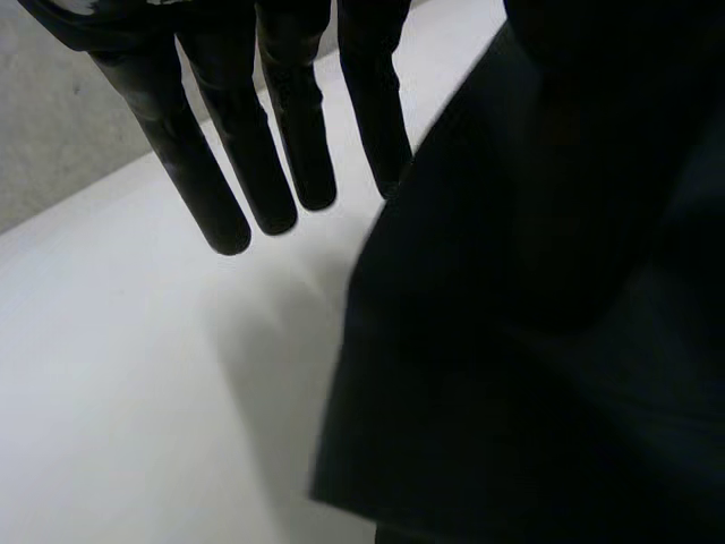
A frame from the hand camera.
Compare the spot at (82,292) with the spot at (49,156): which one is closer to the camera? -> The spot at (82,292).
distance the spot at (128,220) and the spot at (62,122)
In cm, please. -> 26.2 centimetres.
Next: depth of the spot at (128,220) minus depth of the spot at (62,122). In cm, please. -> -15.3 centimetres.
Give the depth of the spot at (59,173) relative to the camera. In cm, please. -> 55.3 centimetres.
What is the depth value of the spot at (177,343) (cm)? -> 21.3 centimetres.
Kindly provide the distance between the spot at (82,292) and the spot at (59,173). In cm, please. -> 34.6 centimetres.
